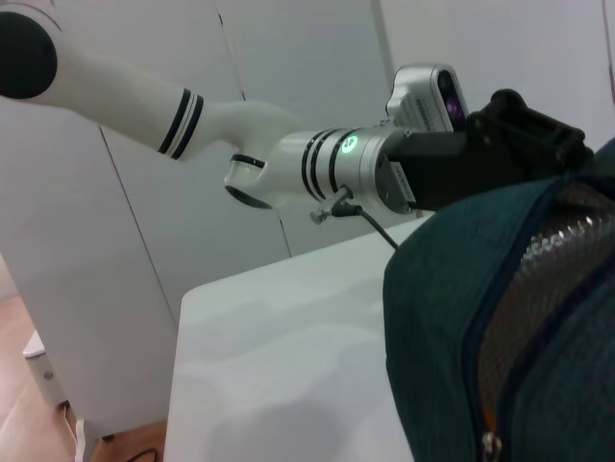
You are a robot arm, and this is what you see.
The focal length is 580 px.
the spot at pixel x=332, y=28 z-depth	1.384 m
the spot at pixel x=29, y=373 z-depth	2.422 m
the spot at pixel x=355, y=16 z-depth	1.377 m
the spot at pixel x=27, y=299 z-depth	1.580 m
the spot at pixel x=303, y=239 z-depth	1.549 m
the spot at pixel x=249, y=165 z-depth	0.490 m
